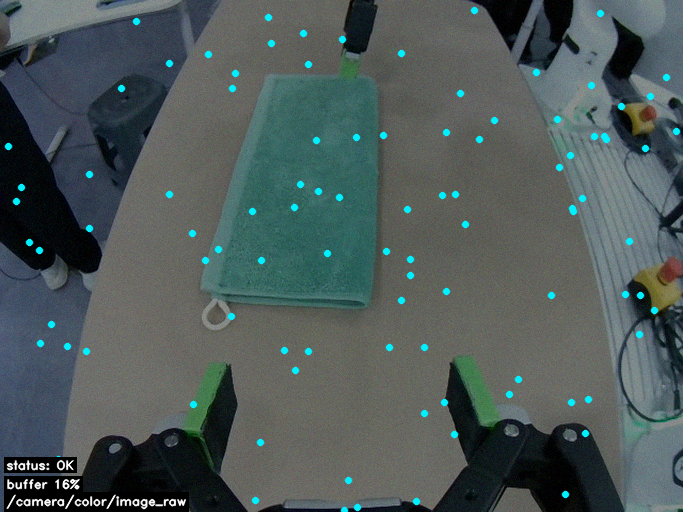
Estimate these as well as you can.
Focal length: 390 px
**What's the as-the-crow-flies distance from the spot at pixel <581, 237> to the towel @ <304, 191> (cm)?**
roughly 36.2 centimeters

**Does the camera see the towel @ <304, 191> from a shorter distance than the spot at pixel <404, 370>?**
no

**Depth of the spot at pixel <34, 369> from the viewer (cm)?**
roughly 112.1 centimeters

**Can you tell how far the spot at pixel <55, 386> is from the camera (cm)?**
roughly 110.3 centimeters

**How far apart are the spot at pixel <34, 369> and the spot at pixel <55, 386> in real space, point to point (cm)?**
roughly 13.4 centimeters

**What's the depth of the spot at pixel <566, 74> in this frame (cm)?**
roughly 67.8 centimeters

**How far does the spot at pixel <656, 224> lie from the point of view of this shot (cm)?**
roughly 65.0 centimeters

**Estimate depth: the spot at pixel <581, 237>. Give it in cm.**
roughly 43.9 centimeters

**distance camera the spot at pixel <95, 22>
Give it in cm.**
roughly 69.9 centimeters

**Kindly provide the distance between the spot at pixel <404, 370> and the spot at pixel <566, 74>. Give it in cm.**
roughly 74.9 centimeters

